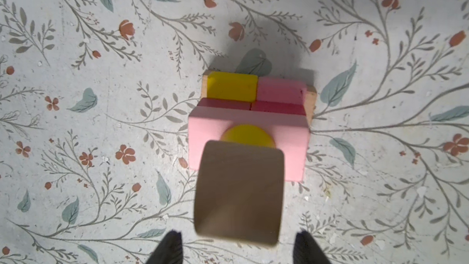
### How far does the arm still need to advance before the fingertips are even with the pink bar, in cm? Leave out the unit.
4.1

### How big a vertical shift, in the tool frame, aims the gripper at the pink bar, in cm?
up by 1.0

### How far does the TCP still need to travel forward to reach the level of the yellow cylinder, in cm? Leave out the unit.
4.2

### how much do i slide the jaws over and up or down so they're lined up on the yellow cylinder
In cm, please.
right by 0.5; up by 1.6

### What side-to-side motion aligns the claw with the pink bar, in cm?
right by 2.8

